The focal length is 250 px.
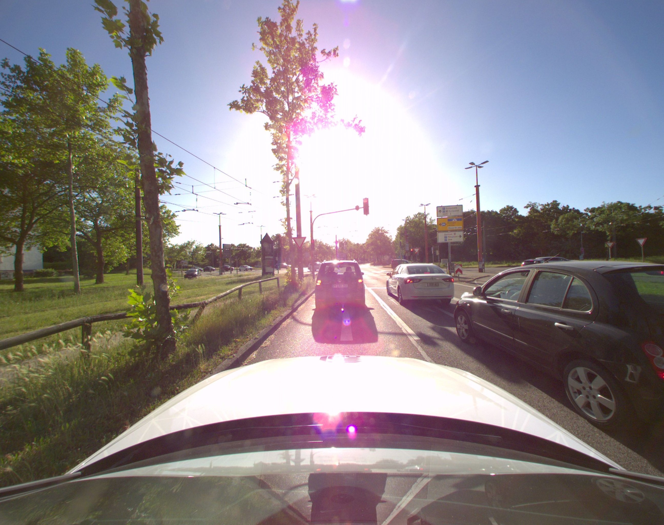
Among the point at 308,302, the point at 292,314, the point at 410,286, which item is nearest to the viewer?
the point at 292,314

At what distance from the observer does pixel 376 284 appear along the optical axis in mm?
16746

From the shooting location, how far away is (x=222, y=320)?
17.6 ft

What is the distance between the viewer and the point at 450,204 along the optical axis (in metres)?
22.4

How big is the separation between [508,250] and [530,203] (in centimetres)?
1342

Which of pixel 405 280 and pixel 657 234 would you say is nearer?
pixel 405 280

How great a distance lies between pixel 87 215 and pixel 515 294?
33.5m

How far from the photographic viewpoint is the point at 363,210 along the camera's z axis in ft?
55.6

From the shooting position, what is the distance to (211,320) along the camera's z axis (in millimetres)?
5020

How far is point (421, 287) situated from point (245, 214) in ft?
65.5

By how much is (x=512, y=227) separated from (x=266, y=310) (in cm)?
7039

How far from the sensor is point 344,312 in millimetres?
7699

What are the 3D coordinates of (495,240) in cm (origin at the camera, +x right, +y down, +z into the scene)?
(3938, -513, 6174)

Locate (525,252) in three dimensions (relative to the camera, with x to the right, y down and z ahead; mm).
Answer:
(45857, -1933, 60483)

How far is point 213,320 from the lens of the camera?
195 inches

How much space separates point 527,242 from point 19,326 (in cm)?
7859

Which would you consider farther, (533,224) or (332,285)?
(533,224)

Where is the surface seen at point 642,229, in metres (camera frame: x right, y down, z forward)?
(59.92, -6.07, 48.72)

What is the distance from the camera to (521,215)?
215 ft

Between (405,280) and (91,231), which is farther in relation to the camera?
(91,231)

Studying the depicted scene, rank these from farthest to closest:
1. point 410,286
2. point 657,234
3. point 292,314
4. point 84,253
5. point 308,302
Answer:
point 657,234
point 84,253
point 308,302
point 410,286
point 292,314

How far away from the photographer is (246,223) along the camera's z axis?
22444 mm

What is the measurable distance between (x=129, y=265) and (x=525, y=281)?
70.6m
